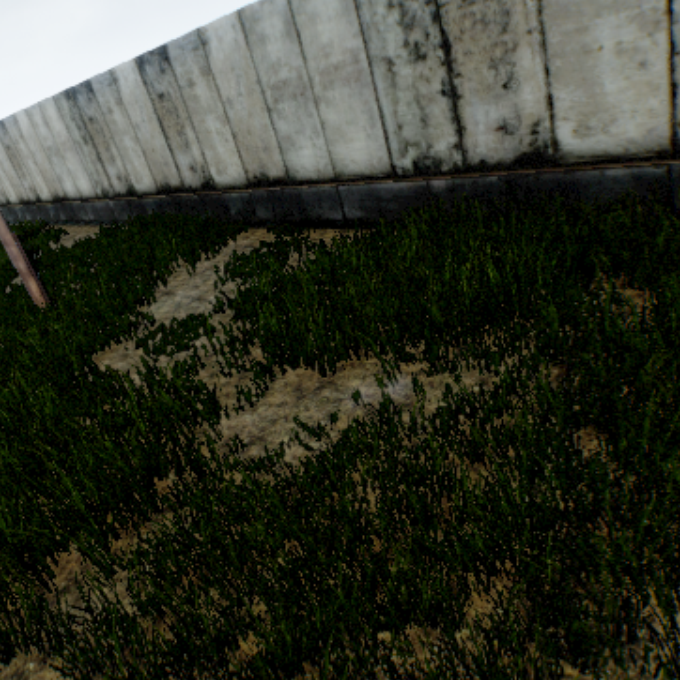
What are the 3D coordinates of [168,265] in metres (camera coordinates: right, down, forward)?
(-3.23, -1.40, 10.88)

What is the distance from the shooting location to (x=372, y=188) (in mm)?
9672

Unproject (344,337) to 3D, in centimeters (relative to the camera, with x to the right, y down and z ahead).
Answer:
(2, -4, 646)

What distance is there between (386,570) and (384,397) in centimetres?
191

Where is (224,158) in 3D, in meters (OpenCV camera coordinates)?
(-2.36, -3.65, 11.87)

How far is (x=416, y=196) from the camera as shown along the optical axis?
920 cm

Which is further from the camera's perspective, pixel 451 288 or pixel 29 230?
pixel 29 230

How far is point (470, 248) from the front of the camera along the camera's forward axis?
7.36 metres

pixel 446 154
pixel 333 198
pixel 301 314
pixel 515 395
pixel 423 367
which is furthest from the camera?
pixel 333 198

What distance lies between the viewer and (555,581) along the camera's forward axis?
3.43 metres

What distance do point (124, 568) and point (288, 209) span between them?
317 inches

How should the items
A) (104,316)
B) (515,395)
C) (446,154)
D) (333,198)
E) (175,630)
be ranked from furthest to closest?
1. (333,198)
2. (104,316)
3. (446,154)
4. (515,395)
5. (175,630)

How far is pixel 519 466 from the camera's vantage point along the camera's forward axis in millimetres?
4079

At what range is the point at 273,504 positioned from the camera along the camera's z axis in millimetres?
4577

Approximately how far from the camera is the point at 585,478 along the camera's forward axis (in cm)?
411

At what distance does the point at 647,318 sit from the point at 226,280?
247 inches

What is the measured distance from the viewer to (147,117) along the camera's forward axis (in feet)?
42.5

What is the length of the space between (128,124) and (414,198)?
805cm

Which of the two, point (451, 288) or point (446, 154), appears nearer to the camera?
point (451, 288)

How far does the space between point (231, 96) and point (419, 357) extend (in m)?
7.17

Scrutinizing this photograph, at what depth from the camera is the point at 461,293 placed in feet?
22.2

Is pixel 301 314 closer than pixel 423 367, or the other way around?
pixel 423 367

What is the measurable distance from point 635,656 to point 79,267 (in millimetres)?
11601
